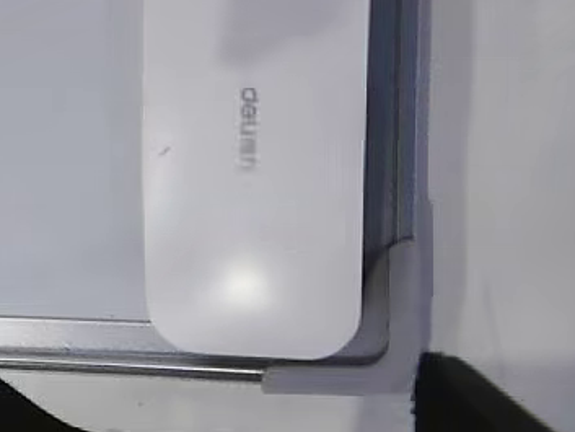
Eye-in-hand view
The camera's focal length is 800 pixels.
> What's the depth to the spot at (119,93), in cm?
25.7 cm.
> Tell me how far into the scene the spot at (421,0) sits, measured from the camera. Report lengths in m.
Roughly 0.244 m.
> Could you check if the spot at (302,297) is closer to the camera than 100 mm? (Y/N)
N
